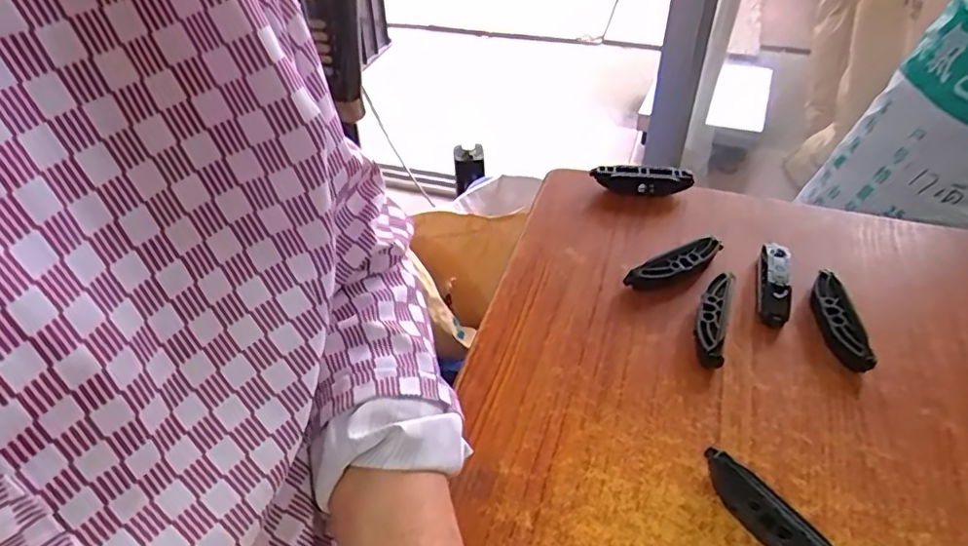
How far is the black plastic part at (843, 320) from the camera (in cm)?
38.5
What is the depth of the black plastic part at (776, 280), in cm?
41.2
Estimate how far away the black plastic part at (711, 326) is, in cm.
39.0
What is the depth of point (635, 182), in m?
0.49
